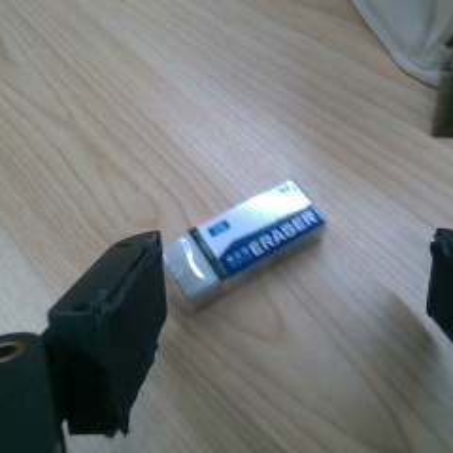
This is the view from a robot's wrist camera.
object length the eraser = 4.2 centimeters
the eraser aperture needed = 1.8 centimeters
camera range to the eraser = 11.1 centimeters
